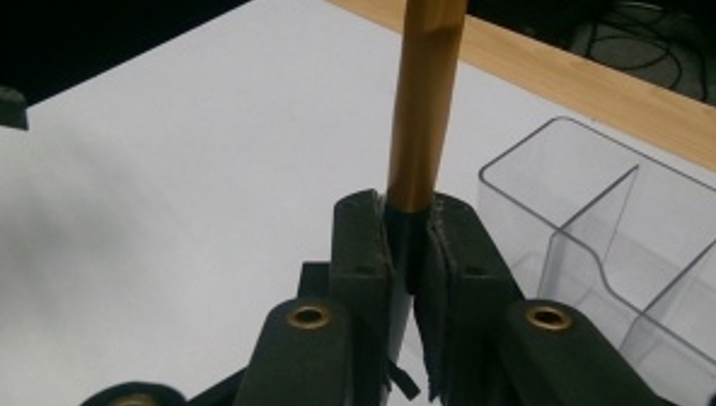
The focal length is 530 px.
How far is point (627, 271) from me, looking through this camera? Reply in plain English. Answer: Approximately 11.9 in.
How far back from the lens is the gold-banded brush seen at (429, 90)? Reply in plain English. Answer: It's 3.2 in away.
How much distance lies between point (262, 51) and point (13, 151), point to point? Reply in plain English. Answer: roughly 9.5 in
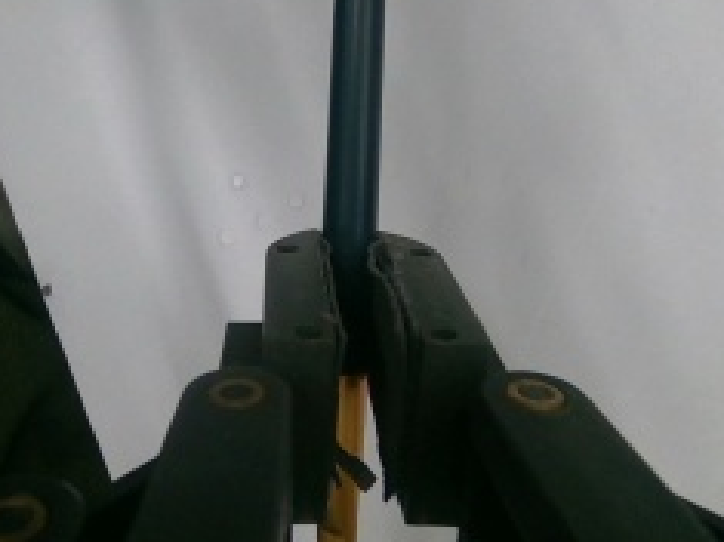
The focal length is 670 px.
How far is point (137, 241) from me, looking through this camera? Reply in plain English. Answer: Approximately 6.4 in.
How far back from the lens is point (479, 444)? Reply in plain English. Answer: It's 2.9 in away.
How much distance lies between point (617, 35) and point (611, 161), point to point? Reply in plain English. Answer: roughly 1.3 in
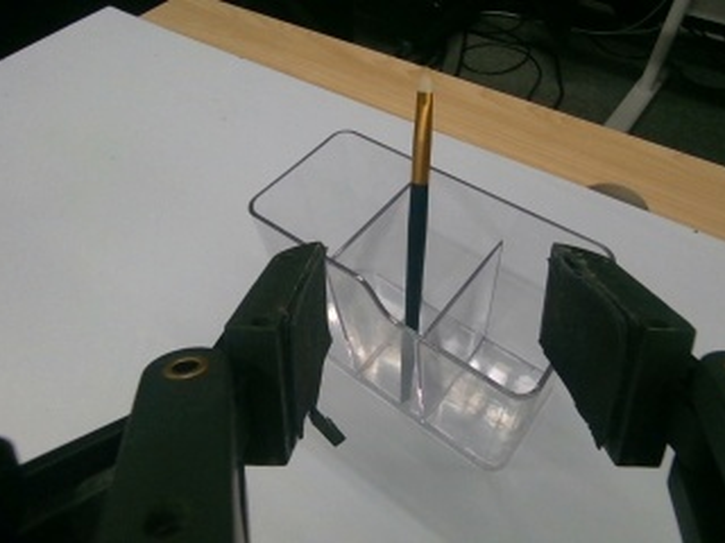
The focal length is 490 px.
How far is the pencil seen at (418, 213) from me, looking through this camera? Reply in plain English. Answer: Approximately 7.8 in.
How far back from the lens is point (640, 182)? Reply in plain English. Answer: It's 13.9 in away.
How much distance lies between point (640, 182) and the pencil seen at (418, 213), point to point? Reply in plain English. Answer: roughly 9.6 in
